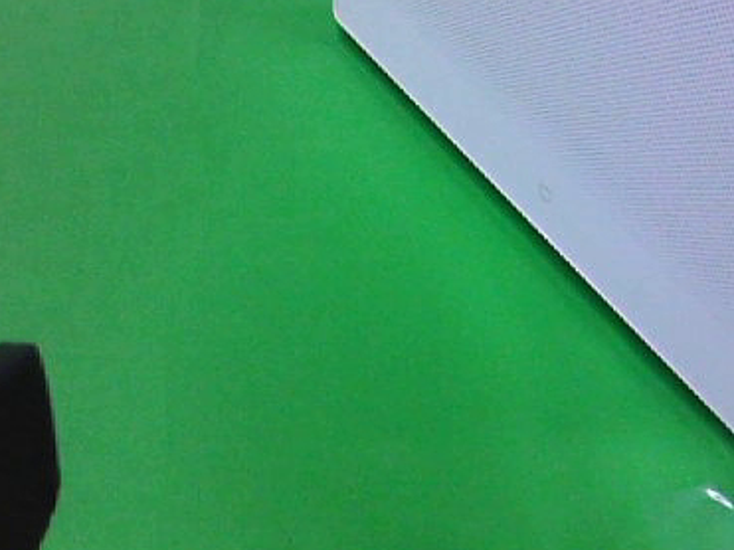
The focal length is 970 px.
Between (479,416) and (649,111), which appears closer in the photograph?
(649,111)

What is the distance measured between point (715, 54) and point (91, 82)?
0.332 metres

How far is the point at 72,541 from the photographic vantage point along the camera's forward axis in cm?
37.9

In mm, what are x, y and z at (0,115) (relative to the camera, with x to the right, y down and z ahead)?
(-181, -80, 499)

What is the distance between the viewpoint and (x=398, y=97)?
20.00 inches

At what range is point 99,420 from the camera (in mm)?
406

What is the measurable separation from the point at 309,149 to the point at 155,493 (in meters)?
0.180

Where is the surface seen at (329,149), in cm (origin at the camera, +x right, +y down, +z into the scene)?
(-1.9, -6.3, 48.7)

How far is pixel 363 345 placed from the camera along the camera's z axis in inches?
16.70

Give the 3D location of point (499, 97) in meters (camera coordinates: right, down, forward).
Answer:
(0.058, -0.077, 0.420)

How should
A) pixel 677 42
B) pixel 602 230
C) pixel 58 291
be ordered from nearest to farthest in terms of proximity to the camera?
pixel 677 42 < pixel 602 230 < pixel 58 291

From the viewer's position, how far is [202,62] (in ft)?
1.711

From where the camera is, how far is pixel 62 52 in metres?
0.526

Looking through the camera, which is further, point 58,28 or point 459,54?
point 58,28

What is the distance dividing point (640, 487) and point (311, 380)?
13.8cm

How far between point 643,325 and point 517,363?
0.056 meters

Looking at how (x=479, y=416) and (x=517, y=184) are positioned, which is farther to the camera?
(x=517, y=184)

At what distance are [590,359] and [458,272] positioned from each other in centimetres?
7.1

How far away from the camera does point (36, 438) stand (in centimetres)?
12.2

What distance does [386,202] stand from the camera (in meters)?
0.468

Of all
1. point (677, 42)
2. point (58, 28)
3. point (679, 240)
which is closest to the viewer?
point (677, 42)

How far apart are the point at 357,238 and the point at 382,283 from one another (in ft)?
0.091

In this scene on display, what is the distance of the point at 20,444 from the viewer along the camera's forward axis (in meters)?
0.117
